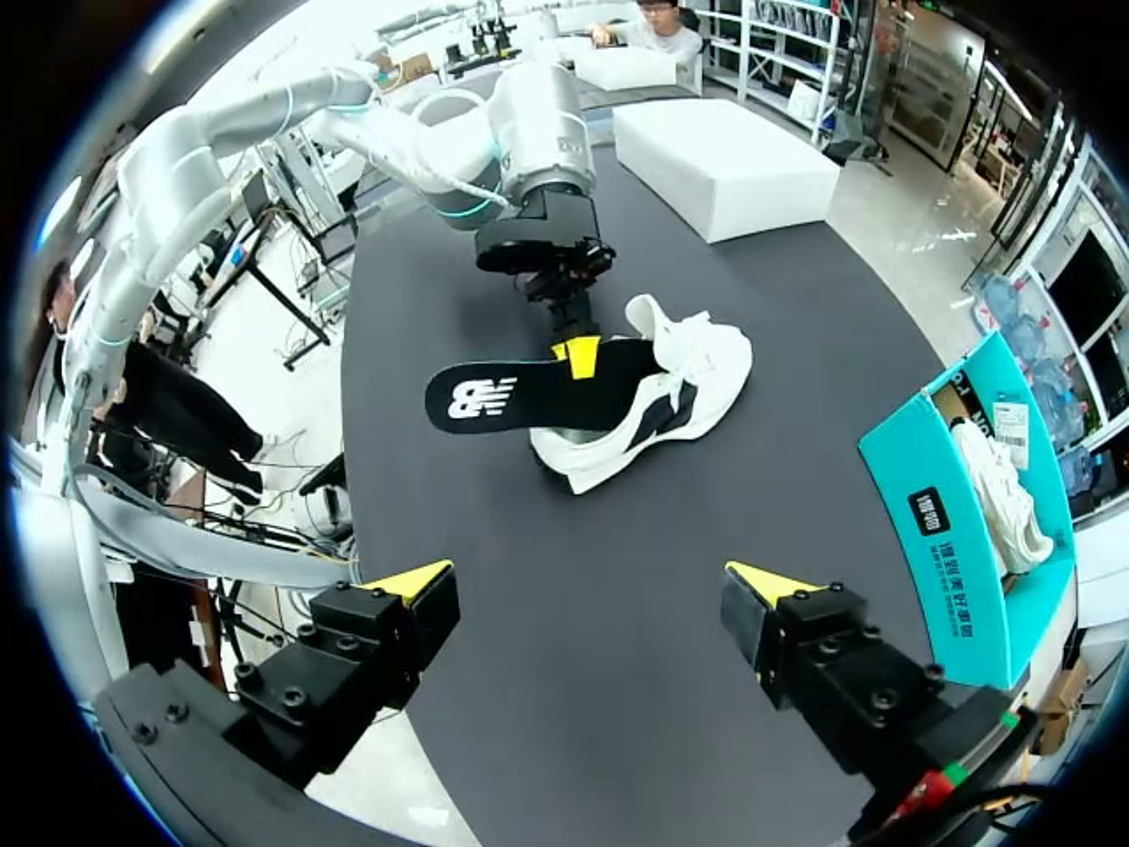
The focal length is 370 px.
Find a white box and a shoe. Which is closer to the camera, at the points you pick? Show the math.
White box: pixel (727, 168), depth ≈ 42.6 cm
Shoe: pixel (702, 357), depth ≈ 38.2 cm
Depths: 38.2 < 42.6
Answer: shoe
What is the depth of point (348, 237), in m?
1.371
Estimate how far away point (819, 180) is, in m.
0.454
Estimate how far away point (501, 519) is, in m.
0.425
